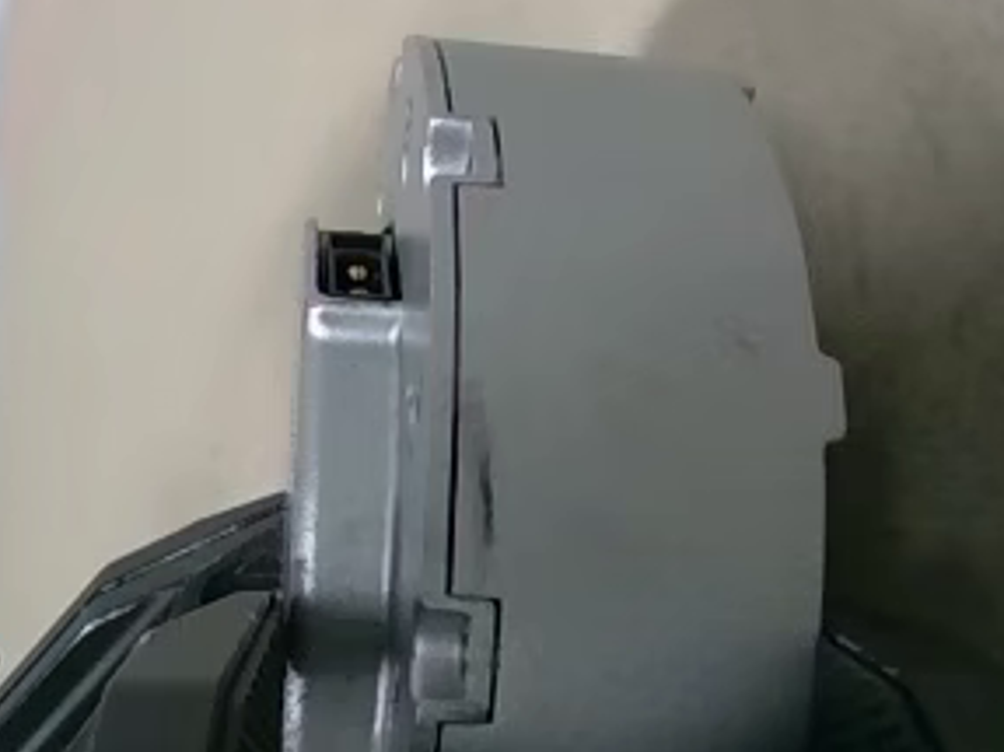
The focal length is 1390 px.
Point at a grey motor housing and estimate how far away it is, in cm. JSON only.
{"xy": [571, 393], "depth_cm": 8.5}
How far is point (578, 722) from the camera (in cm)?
8.4
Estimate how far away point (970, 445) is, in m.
0.108
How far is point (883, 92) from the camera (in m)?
0.122
